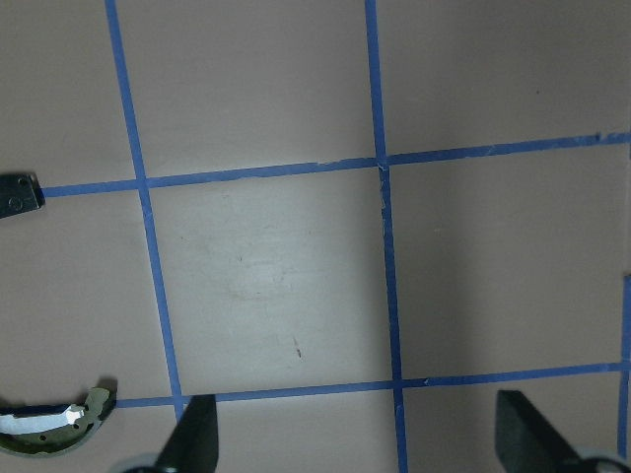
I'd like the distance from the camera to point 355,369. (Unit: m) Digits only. 0.490
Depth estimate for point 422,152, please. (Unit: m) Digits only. 0.443
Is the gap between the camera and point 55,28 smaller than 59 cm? yes
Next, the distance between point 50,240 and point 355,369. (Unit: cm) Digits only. 34.4
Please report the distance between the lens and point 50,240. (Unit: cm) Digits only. 47.0
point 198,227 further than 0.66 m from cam no
